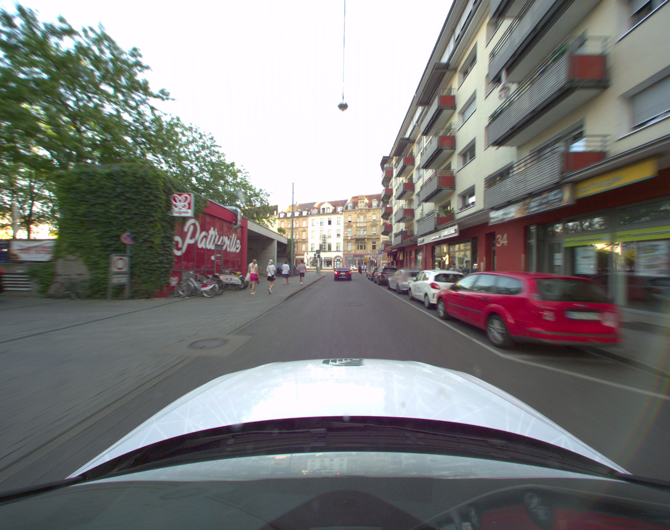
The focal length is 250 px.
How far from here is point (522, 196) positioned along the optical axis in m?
9.14

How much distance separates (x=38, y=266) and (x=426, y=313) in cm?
1543

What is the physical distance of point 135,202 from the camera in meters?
10.0

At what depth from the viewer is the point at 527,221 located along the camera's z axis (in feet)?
34.5

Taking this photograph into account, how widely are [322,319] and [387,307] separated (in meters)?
3.06

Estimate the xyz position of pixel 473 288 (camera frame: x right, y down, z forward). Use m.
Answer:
(3.23, 0.59, 6.03)

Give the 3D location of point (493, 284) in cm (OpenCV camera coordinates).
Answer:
(329, 44, 536)

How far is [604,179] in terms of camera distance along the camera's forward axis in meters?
6.50

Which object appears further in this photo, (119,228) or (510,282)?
(119,228)

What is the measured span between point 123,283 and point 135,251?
1304 millimetres

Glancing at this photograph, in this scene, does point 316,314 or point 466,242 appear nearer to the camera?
point 316,314

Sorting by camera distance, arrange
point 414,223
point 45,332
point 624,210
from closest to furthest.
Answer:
point 45,332, point 624,210, point 414,223

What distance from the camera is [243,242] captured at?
19.4 meters

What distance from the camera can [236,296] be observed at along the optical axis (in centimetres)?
1202

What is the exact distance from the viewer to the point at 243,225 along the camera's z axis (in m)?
19.3

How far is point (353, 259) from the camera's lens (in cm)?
7028

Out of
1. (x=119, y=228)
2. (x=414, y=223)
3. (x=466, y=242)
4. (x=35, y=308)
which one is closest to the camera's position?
(x=35, y=308)

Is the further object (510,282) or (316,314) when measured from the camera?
(316,314)

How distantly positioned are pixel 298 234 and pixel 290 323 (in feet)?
238

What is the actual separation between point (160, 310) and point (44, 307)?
13.7 ft

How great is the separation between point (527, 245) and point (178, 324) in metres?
13.2

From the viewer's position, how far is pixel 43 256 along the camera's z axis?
10515mm

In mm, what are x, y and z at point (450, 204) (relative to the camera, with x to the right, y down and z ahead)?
(8430, -4470, 19152)
